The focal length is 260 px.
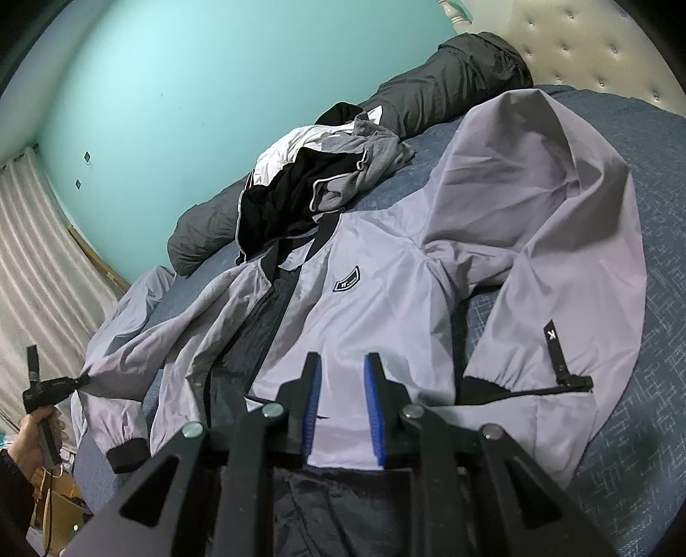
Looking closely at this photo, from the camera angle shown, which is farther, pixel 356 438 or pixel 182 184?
pixel 182 184

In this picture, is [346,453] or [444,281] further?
[444,281]

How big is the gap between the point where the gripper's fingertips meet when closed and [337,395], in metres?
0.079

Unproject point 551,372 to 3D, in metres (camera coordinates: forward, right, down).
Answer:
(0.114, 0.126, 0.047)

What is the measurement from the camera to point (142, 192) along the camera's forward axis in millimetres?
1178

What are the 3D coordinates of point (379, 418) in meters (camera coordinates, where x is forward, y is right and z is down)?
(0.079, 0.013, 0.041)

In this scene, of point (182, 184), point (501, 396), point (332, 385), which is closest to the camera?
point (501, 396)

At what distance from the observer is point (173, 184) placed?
46.02 inches

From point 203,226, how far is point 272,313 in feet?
2.743

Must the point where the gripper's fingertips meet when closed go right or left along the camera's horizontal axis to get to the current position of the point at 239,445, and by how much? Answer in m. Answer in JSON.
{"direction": "left", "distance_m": 0.029}

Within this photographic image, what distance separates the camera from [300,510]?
0.465ft

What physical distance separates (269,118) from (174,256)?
2.538 ft

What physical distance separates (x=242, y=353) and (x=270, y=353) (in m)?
0.066

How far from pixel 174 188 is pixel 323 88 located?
3.151ft

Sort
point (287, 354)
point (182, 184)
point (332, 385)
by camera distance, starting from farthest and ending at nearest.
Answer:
point (182, 184)
point (287, 354)
point (332, 385)

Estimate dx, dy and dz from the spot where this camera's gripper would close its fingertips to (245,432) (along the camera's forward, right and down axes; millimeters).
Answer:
(-63, -29, 5)

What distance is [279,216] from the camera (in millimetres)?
623

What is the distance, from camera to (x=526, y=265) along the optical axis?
6.29 inches

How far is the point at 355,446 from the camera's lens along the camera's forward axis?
14.2cm

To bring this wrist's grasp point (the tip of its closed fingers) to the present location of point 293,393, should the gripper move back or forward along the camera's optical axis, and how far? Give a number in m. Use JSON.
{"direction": "back", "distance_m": 0.037}

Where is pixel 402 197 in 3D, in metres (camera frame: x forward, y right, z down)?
(0.458, 0.117, -0.180)

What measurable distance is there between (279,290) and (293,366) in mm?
196

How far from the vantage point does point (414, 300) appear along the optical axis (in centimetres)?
21.1

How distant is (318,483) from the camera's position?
0.151 m

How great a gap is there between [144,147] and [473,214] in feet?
5.450

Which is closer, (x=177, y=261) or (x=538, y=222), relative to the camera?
(x=538, y=222)

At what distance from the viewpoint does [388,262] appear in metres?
0.286
